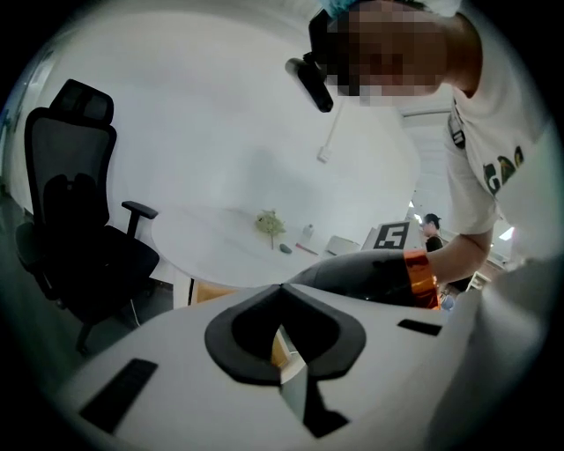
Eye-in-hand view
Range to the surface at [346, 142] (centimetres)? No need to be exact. It's 92cm away.
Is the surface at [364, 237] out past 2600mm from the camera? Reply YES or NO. NO.
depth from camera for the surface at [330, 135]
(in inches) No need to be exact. 33in, roughly.
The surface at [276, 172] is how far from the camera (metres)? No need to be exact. That's 0.79m.
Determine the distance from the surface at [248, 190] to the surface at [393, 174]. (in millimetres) Roughly 1671mm in a straight line.
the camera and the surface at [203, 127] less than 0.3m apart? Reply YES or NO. NO.
